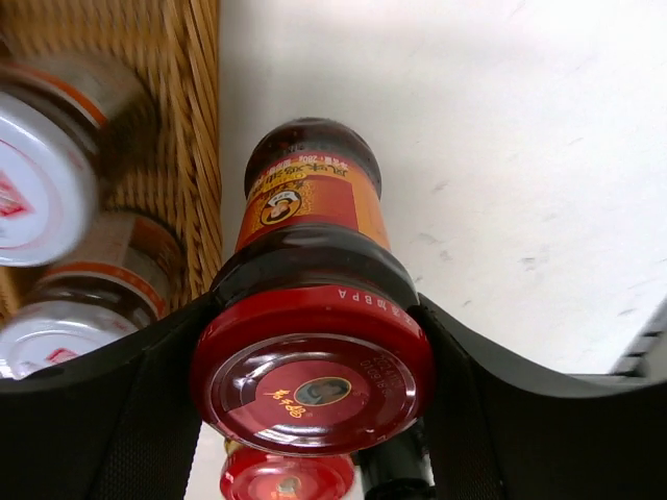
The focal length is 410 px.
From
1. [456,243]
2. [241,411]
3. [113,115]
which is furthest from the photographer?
[456,243]

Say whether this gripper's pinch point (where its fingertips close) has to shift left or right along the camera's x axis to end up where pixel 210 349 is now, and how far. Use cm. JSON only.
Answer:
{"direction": "left", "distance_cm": 2.1}

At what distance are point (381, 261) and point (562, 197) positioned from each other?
22.1 centimetres

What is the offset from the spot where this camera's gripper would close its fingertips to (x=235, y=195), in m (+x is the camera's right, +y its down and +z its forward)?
(-0.055, -0.054, 0.102)

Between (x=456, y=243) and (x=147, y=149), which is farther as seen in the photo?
(x=456, y=243)

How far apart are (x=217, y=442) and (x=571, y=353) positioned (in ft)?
1.237

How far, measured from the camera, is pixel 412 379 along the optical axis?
2.92 inches

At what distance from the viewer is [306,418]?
0.105m

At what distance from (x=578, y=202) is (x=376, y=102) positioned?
0.162m

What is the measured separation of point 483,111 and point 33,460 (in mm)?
251

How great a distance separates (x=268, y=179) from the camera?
159 millimetres

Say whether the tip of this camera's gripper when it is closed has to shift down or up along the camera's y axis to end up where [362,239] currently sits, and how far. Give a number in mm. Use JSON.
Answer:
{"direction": "up", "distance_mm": 21}

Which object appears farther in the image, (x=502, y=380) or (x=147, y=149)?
(x=147, y=149)

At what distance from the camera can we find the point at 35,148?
125 millimetres

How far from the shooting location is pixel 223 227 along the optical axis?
0.263m

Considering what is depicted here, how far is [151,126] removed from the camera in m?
0.202

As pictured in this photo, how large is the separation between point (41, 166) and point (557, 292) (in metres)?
0.343

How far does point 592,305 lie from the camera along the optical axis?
1.114 feet

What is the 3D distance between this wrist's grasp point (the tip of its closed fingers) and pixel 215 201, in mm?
74

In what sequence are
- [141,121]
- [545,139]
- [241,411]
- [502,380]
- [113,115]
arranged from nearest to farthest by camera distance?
[502,380]
[241,411]
[113,115]
[141,121]
[545,139]

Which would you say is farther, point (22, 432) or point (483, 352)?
point (483, 352)

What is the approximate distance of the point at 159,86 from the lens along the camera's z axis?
0.207 metres

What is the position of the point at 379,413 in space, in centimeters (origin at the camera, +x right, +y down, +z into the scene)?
(1.2, 4.0, 10.5)

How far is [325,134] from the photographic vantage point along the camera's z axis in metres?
0.182

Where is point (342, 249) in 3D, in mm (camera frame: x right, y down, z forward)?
(2, -2, 109)

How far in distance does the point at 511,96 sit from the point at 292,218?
0.175 metres

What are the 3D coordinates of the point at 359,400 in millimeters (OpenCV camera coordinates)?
(6, 36, 102)
